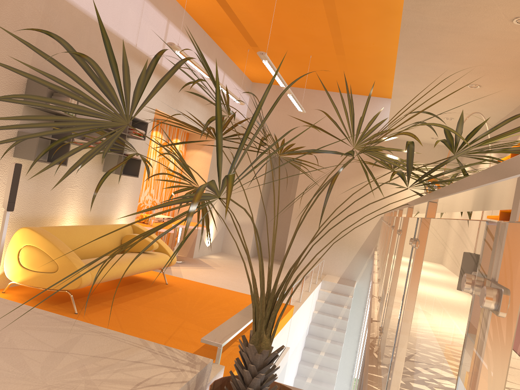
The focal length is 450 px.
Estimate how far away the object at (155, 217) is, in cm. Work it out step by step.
Edges: (149, 219), (165, 216)
Real size ≈ 30.5 cm
Size in the image = √((165 − 149)² + (219 − 216)²) = 16 px
Distance from the camera = focal length × real size / size in the image = 450 × 30.5 / 16 = 857.8 cm
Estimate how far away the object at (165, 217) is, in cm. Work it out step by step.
Edges: (155, 216), (172, 218)
Real size ≈ 32.4 cm
Size in the image = √((172 − 155)² + (218 − 216)²) = 17 px
Distance from the camera = focal length × real size / size in the image = 450 × 32.4 / 17 = 857.6 cm
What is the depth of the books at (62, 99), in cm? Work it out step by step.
Edges: (61, 94), (61, 113)
Real size ≈ 19.9 cm
Size in the image = 113 − 94 = 19 px
Distance from the camera = focal length × real size / size in the image = 450 × 19.9 / 19 = 471.3 cm
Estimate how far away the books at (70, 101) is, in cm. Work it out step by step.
Edges: (56, 93), (76, 116)
Real size ≈ 32.9 cm
Size in the image = √((76 − 56)² + (116 − 93)²) = 30 px
Distance from the camera = focal length × real size / size in the image = 450 × 32.9 / 30 = 493.5 cm
